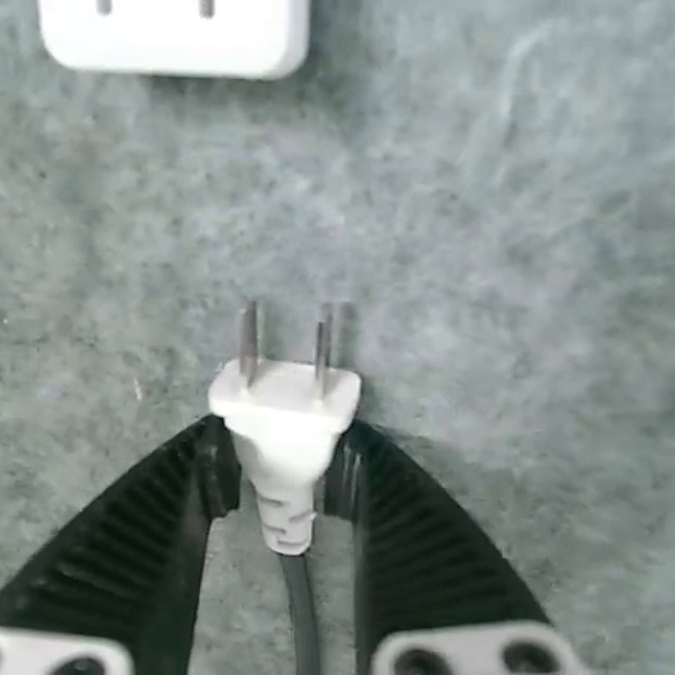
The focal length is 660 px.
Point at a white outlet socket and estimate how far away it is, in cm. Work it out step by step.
Position in the image: (173, 18)
Edge pixels: (40, 26), (309, 26)
Span in the image = 309 − 40 = 269 px
Physical span ≈ 3.1 cm
Depth = focal length × physical span / span in the image = 660 × 3.1 / 269 = 7.6 cm
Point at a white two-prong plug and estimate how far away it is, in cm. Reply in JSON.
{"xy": [285, 401], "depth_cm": 10.9}
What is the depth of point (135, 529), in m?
0.093
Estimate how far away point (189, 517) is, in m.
0.100
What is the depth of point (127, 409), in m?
0.124
